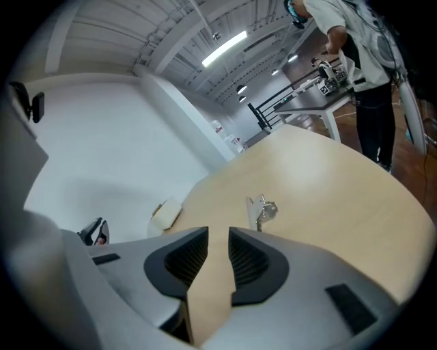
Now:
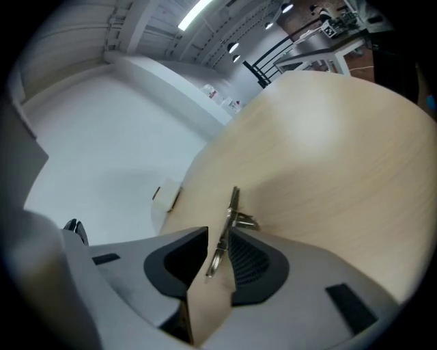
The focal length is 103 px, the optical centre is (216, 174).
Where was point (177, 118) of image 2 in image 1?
[185, 145]
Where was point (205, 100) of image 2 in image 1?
[212, 133]
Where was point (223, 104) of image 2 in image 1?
[226, 140]
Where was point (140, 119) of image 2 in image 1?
[153, 137]
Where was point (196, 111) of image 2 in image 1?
[203, 142]
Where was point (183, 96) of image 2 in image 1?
[194, 126]
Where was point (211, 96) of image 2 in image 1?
[217, 131]
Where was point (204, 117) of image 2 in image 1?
[209, 149]
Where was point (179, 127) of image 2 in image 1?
[185, 154]
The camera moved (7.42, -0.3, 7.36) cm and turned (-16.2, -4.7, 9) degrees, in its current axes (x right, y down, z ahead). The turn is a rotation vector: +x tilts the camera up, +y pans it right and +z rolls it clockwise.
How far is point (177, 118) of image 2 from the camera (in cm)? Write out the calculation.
Match in image 1: (185, 145)
Lens distortion: too large to triangulate
Estimated depth: about 106.2 cm
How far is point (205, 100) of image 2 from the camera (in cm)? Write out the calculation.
Match in image 1: (212, 133)
Lens distortion: too large to triangulate
Estimated depth: about 118.7 cm
